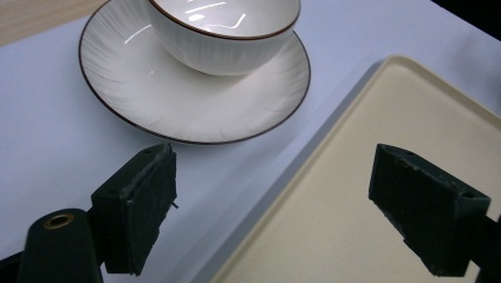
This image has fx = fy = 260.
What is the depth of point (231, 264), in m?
0.154
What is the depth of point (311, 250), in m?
0.175
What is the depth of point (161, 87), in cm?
20.9
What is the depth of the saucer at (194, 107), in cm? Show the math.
True size ≈ 16.6 cm
Opposite edges: (80, 53), (301, 101)
Size in the image = √((301 − 80)² + (101 − 53)²) = 226 px
Depth = focal length × true size ÷ size in the image = 260 × 16.6 ÷ 226 = 19.1 cm
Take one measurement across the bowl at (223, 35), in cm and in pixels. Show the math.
True size ≈ 9.1 cm
Opposite edges: (158, 37), (288, 37)
Size in the image = 288 − 158 = 130 px
